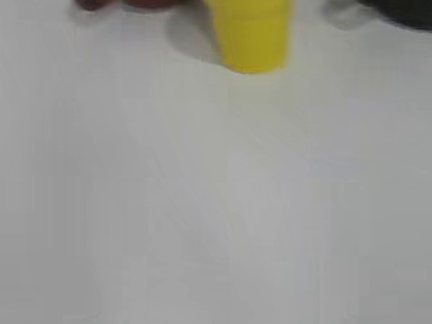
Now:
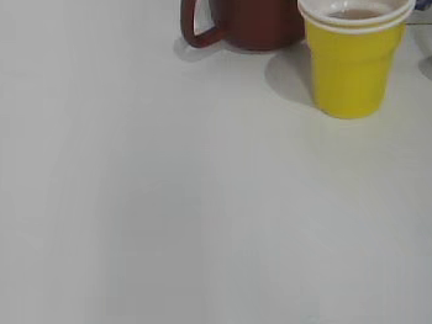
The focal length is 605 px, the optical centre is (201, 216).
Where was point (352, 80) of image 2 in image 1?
[253, 34]
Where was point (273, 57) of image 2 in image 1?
[171, 14]
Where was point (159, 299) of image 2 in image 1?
[80, 287]
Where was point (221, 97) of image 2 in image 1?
[122, 63]
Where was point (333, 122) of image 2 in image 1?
[240, 78]
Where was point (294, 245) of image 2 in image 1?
[213, 212]
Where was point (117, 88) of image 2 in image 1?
[9, 62]
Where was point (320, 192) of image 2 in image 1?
[233, 154]
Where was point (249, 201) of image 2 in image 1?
[163, 171]
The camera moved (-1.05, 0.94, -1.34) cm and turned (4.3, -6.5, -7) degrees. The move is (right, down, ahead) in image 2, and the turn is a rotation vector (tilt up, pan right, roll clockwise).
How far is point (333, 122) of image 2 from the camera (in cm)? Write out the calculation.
Match in image 1: (240, 78)
Lens distortion: small
Without the rotation = (240, 78) rotated by (-4.3, 6.5, 7) degrees = (322, 133)
Disparity in x = 322 − 333 = -11 px
Pixels from centre = 322 − 201 = 121 px
Depth = (focal length × move right − pixels from centre × move ahead) ÷ disparity = (605 × (-1.05) − 121 × (-1.34)) ÷ (-11) = (-635.25 − (-162.14)) ÷ (-11) = -473.11 ÷ (-11) = 43.0 cm
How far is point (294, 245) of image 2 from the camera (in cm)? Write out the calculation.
Match in image 1: (213, 212)
Lens distortion: small
Without the rotation = (213, 212) rotated by (-4.3, 6.5, 7) degrees = (280, 263)
Disparity in y = 263 − 245 = 18 px
Pixels from centre = 263 − 216 = 47 px
Depth = (focal length × move down − pixels from centre × move ahead) ÷ disparity = (605 × 0.94 − 47 × (-1.34)) ÷ 18 = (568.7 − (-62.98)) ÷ 18 = 631.68 ÷ 18 = 35.1 cm
